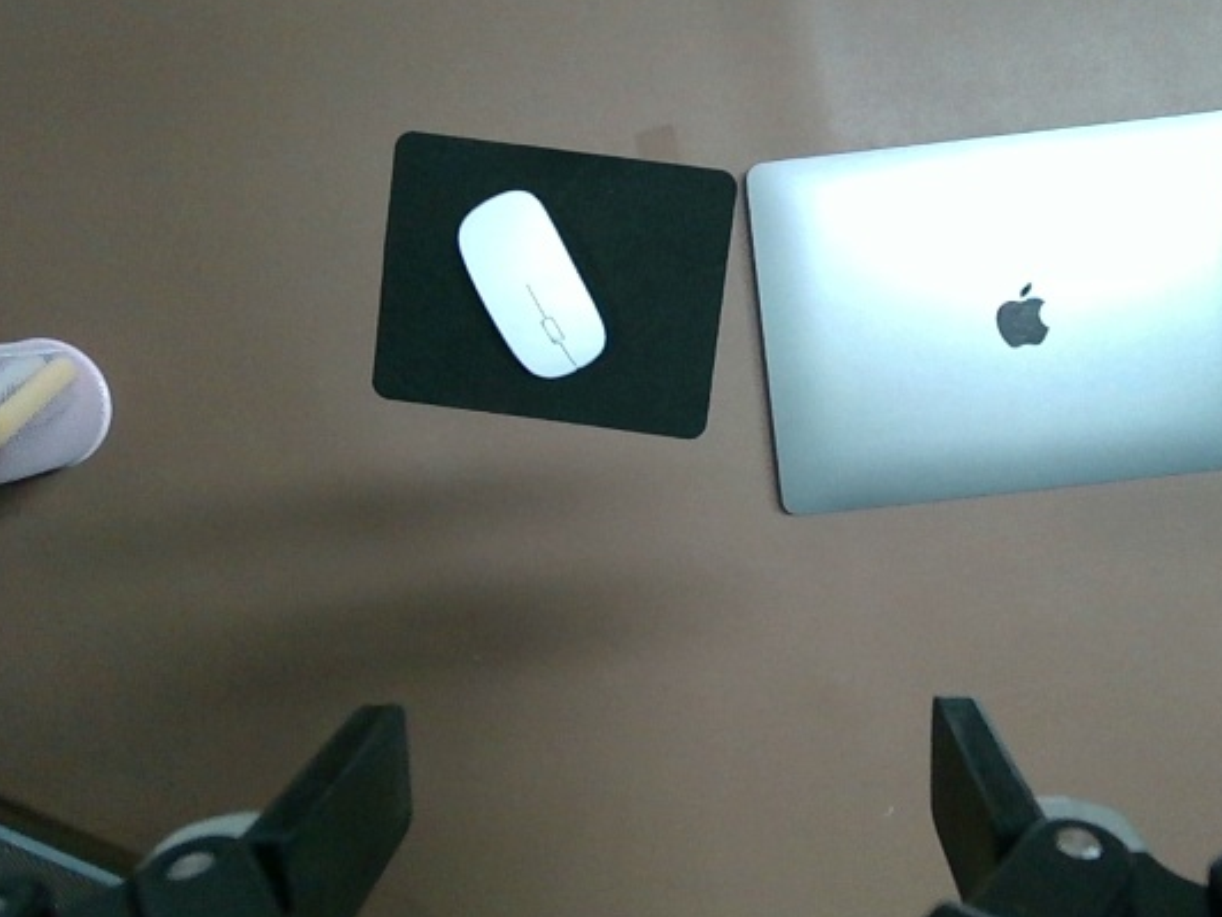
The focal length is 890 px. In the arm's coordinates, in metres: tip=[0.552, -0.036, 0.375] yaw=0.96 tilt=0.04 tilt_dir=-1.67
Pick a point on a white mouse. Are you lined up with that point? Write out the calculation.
White mouse: pixel (522, 270)
Going straight down, the gripper lands at: (735, 420)
Error right in the picture ~ -0.120 m
Error up in the picture ~ 0.093 m
Picture right, in the arm's axes = (cos(yaw), sin(yaw)) = (cos(0.96), sin(0.96)) = (0.574, 0.819)
Picture up, in the arm's axes = (-sin(yaw), cos(yaw)) = (-0.819, 0.574)
Move = error right * picture right + error up * picture up = -0.120 * (0.574, 0.819) + 0.093 * (-0.819, 0.574) = (-0.145, -0.045) m
Target = tip + move = (0.552, -0.036) + (-0.145, -0.045) = (0.407, -0.081) m
Distance to move = sqrt((-0.145)**2 + (-0.045)**2) = 0.152 m
Lined up (within 0.02 m)? 0.152 >= 0.02, so no
